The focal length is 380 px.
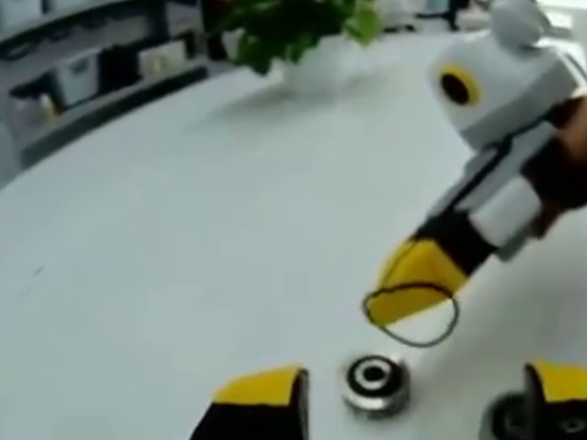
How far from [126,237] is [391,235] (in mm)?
308

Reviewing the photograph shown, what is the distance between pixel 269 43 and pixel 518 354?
70.9 centimetres

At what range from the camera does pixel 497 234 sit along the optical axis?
14.5 centimetres

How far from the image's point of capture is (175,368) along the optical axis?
9.97 inches

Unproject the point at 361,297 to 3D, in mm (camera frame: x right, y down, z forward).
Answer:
(49, 59, 276)

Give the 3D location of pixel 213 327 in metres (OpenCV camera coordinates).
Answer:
(-0.066, 0.082, 0.281)

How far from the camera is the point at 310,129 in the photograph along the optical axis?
0.60 metres

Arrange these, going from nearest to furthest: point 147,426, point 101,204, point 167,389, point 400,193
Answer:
point 147,426 < point 167,389 < point 400,193 < point 101,204

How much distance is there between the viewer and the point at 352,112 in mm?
645

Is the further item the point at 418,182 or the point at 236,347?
the point at 418,182

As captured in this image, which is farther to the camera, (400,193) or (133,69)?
(133,69)

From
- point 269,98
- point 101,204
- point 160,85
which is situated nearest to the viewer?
point 101,204

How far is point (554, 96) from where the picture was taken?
0.482 ft

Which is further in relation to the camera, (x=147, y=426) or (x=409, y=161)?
(x=409, y=161)

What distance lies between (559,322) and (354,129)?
436 millimetres

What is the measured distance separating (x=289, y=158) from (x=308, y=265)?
0.24 metres

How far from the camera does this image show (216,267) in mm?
343

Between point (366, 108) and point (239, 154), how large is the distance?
251 millimetres

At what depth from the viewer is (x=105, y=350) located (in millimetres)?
278

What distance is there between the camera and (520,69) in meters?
0.15

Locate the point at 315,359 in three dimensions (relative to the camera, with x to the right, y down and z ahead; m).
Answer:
(0.010, 0.092, 0.238)

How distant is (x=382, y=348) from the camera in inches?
9.15

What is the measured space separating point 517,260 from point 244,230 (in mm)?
260
